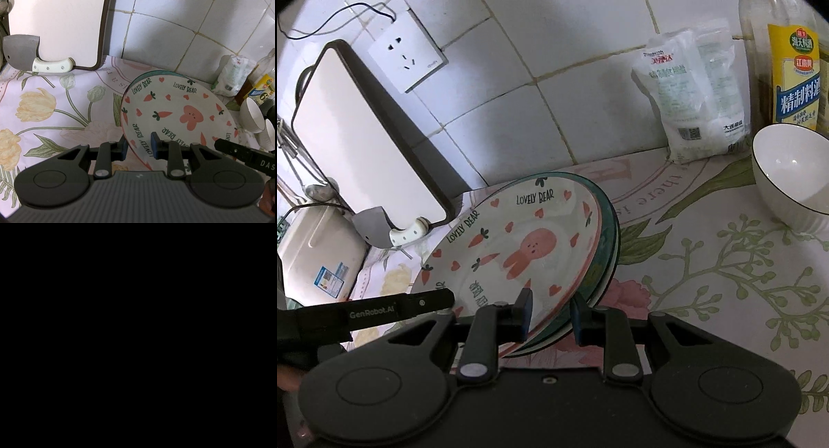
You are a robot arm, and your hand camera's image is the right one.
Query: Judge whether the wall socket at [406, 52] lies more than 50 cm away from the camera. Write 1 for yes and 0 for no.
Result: 0
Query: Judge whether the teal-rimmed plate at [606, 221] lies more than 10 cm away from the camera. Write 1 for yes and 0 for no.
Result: 1
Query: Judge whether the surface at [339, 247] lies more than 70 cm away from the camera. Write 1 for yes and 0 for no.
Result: 0
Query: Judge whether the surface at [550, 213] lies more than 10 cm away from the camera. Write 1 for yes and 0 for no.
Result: 1
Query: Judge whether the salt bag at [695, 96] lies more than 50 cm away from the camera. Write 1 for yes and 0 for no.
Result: 0
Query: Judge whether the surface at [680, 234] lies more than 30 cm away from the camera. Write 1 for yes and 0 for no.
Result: 0
